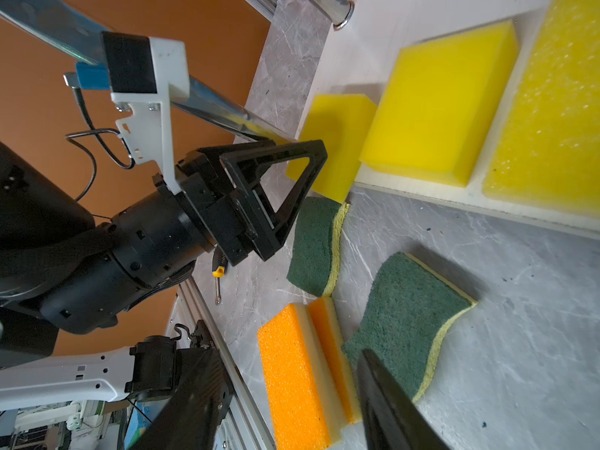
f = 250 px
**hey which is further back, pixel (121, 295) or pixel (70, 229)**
pixel (121, 295)

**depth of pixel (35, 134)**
0.501 m

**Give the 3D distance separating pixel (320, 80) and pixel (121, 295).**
0.292 m

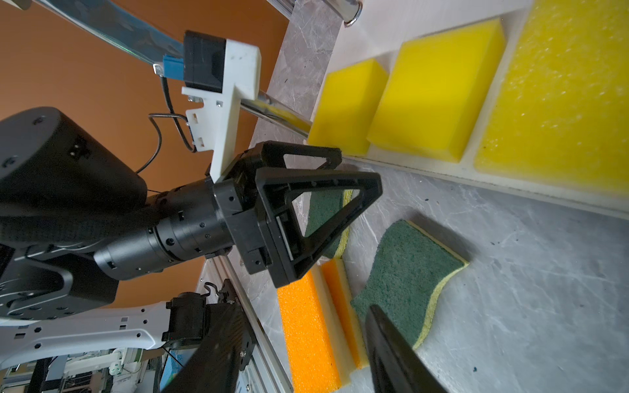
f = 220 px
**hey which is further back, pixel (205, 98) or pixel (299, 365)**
pixel (299, 365)

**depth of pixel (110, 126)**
0.552 m

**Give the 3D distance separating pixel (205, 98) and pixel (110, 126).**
0.592 m

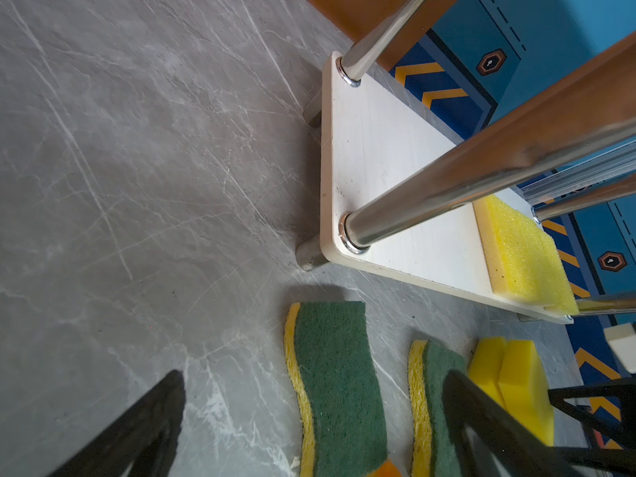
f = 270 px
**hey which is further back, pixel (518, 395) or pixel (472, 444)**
pixel (518, 395)

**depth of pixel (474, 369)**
0.332 m

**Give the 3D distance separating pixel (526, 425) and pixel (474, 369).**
0.063 m

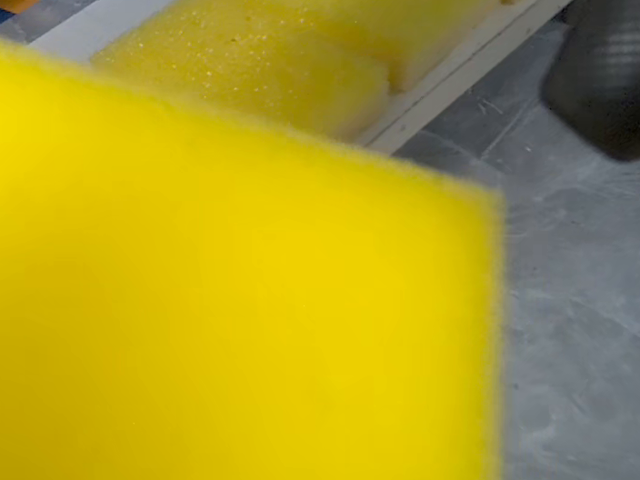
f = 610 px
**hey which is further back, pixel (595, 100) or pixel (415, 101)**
pixel (415, 101)

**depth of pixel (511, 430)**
0.259 m

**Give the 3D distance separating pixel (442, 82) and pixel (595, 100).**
0.183 m

